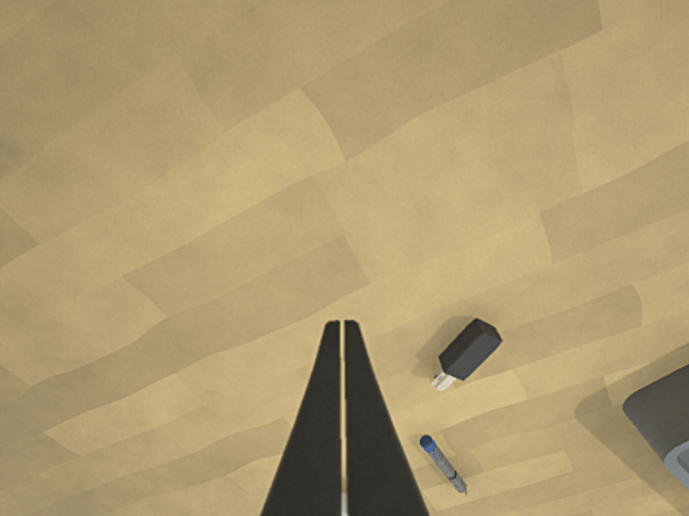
**How far apart are the pencil at (443, 462) and the plug at (466, 354) in real space, point to point? (Unit: inches) Digits only.**
4.6

**Which of the plug at (466, 354) and the pencil at (443, 462) is the camera farther from?**
pencil

**depth of pixel (408, 359)
(Unit: inches) Digits only.**
9.6

**Which is nearer to the camera, would you say: pixel (253, 160) or pixel (369, 258)?**
pixel (253, 160)

**does pixel (236, 397) sit closer to the lens than pixel (335, 30) does
(yes/no)**
No.

**Pick the farther one: pixel (579, 331) or pixel (564, 214).**
pixel (579, 331)

**how far between pixel (369, 258) and pixel (408, 359)
(Unit: inches) Digits only.**
3.2

